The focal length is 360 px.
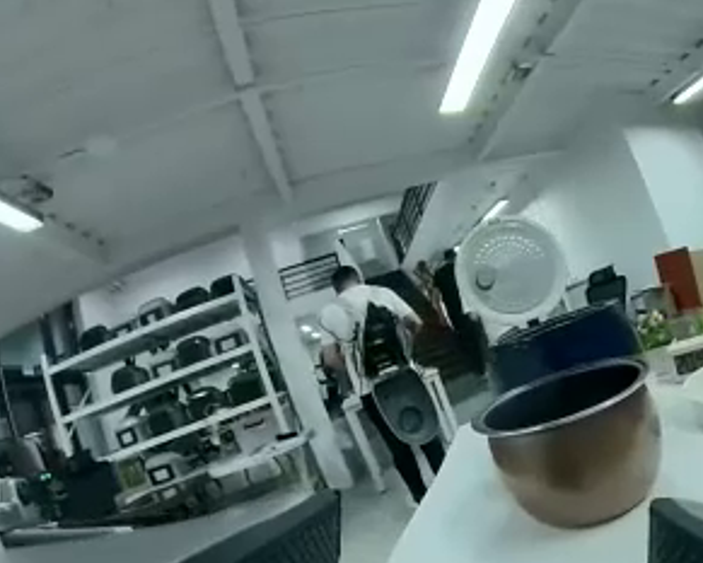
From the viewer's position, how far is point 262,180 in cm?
360.5

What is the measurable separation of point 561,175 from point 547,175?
0.308m

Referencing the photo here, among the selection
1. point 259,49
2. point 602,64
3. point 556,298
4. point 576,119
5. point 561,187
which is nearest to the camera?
point 556,298

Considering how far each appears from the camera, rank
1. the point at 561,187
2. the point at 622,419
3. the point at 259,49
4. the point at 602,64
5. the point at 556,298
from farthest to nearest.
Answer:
the point at 561,187 > the point at 602,64 > the point at 259,49 > the point at 556,298 > the point at 622,419

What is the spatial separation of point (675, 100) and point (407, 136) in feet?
8.953

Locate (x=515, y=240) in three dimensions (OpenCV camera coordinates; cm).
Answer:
(38.0, -10.6, 80.9)

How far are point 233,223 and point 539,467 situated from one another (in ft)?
12.437

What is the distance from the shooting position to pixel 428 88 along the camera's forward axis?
281.4 centimetres

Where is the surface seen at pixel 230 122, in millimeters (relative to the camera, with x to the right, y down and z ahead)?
(-907, -1130, 2701)

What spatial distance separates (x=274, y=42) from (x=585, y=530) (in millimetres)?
2573

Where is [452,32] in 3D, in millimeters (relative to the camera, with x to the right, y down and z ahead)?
(564, -1712, 2232)

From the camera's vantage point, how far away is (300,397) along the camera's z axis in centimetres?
343.9

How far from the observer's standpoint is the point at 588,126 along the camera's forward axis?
3.391 m

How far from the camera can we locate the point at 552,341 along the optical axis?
520 mm

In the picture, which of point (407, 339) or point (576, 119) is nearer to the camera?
point (407, 339)

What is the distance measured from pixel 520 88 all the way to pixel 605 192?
1.713 m

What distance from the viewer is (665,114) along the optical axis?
2967 millimetres

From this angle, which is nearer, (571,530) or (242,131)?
(571,530)

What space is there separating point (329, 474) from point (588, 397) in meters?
3.307

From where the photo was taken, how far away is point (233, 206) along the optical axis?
3.805m

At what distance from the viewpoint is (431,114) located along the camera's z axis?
10.522 feet

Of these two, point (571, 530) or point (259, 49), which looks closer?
point (571, 530)

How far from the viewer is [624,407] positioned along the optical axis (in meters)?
0.277
